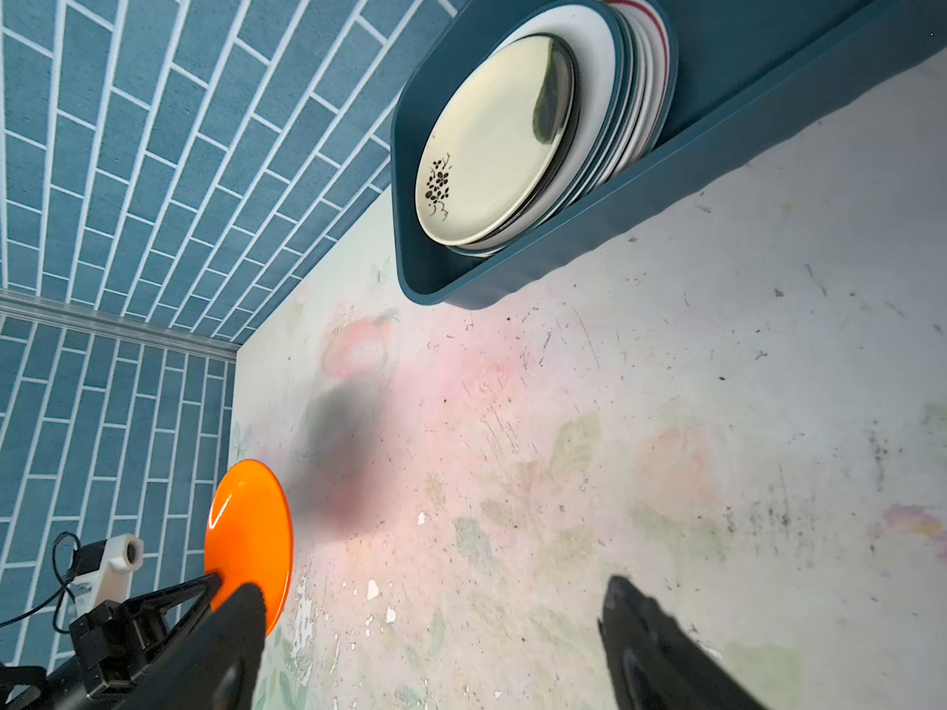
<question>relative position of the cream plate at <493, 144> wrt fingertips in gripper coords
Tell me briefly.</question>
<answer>Estimate: 60 mm to the right, 95 mm up and 306 mm forward.</answer>
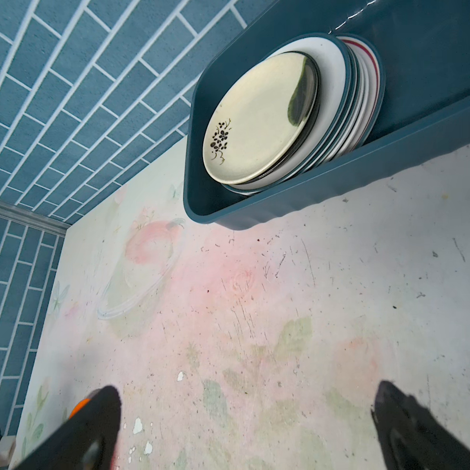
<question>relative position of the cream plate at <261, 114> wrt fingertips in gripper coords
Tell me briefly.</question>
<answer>Estimate: 27 mm to the right, 76 mm up and 279 mm forward.</answer>
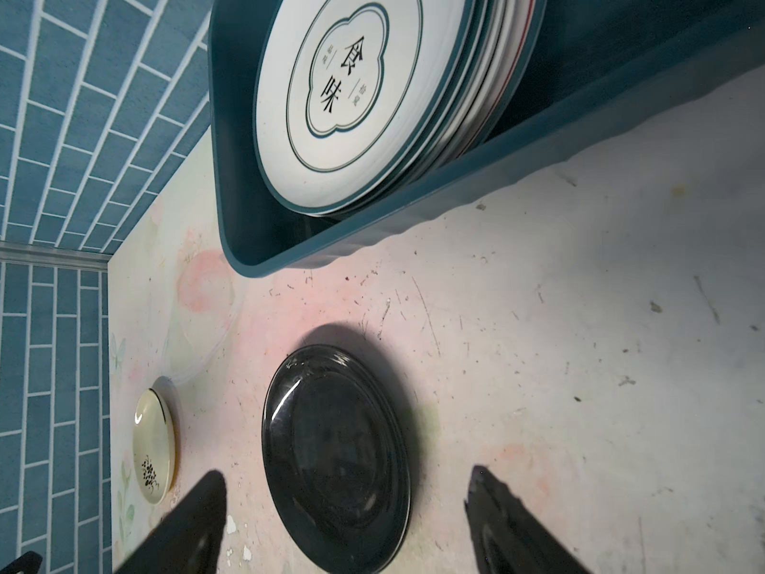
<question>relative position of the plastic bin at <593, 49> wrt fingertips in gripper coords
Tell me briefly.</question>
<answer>Estimate: 124 mm to the right, 119 mm up and 126 mm forward.</answer>
